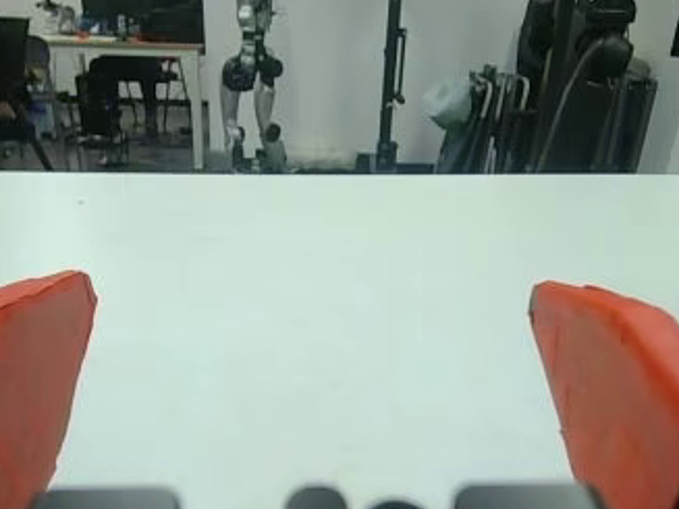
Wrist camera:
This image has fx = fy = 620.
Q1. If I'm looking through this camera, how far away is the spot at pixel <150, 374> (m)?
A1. The range from the camera to the spot at pixel <150, 374> is 0.293 metres.

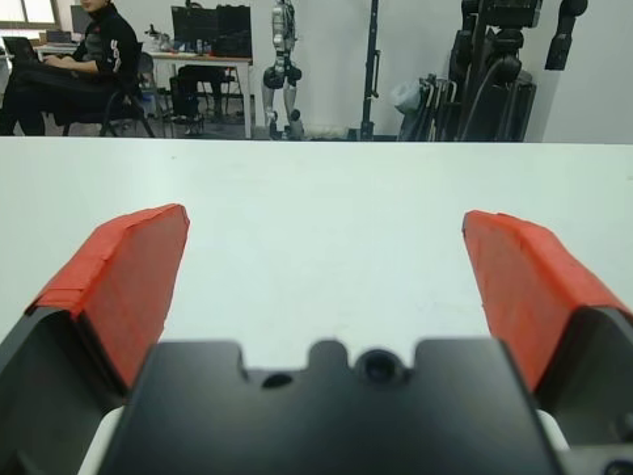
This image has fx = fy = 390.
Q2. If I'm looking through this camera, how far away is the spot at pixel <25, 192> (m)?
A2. The range from the camera to the spot at pixel <25, 192> is 0.416 metres.

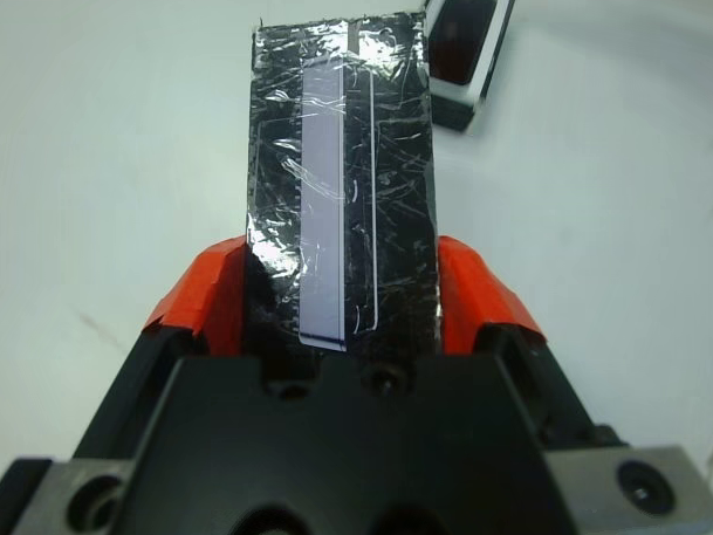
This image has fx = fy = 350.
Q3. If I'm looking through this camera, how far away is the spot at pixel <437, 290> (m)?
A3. The range from the camera to the spot at pixel <437, 290> is 0.105 metres.

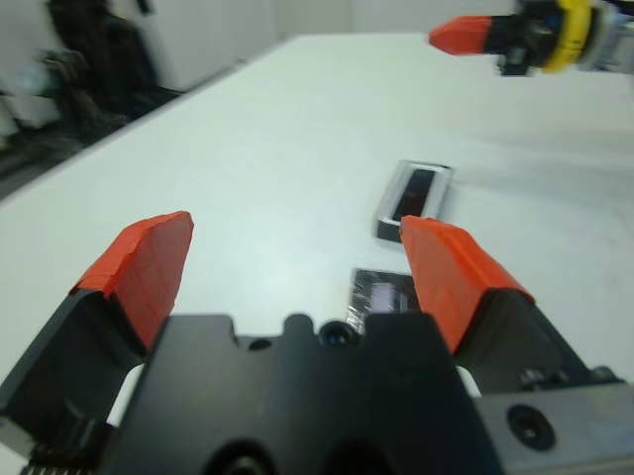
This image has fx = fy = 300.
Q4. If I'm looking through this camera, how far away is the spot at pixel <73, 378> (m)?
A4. The range from the camera to the spot at pixel <73, 378> is 0.066 metres.

